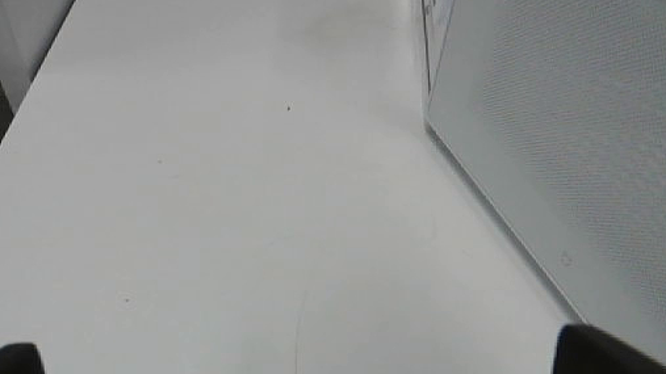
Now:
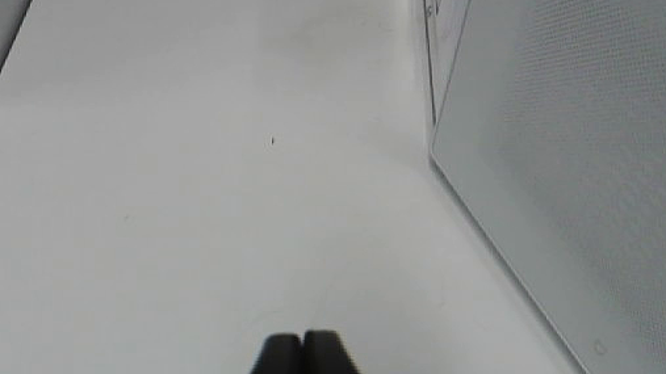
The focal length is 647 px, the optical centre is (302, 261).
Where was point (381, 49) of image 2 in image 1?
[384, 41]
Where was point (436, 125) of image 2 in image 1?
[431, 93]
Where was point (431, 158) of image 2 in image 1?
[426, 123]
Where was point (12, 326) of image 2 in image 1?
[59, 240]
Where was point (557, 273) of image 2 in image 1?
[531, 202]
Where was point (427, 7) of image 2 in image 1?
[425, 7]
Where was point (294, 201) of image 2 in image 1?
[306, 155]
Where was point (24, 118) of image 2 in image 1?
[71, 83]
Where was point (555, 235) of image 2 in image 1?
[529, 167]
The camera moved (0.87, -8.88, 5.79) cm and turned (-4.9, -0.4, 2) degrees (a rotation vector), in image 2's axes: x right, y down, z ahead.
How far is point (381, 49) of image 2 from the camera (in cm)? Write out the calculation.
Match in image 1: (384, 41)
Lens distortion: small
Corrected for the turn = (384, 41) rotated by (4.9, 0.4, -2) degrees = (382, -26)
Disparity in y = -26 - 49 = -75 px
Pixels from centre = -26 - 261 = -287 px
Depth = (focal length × move down - pixels from centre × move ahead) / disparity = (647 × (-8.88) - (-287) × 5.79) / (-75) = (-5745.36 - (-1661.73)) / (-75) = -4083.63 / (-75) = 54.4 cm
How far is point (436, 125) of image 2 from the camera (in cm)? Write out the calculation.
Match in image 1: (431, 93)
Lens distortion: small
Corrected for the turn = (431, 93) rotated by (4.9, 0.4, -2) degrees = (432, 28)
Disparity in y = 28 - 125 = -97 px
Pixels from centre = 28 - 261 = -233 px
Depth = (focal length × move down - pixels from centre × move ahead) / disparity = (647 × (-8.88) - (-233) × 5.79) / (-97) = (-5745.36 - (-1349.07)) / (-97) = -4396.29 / (-97) = 45.3 cm
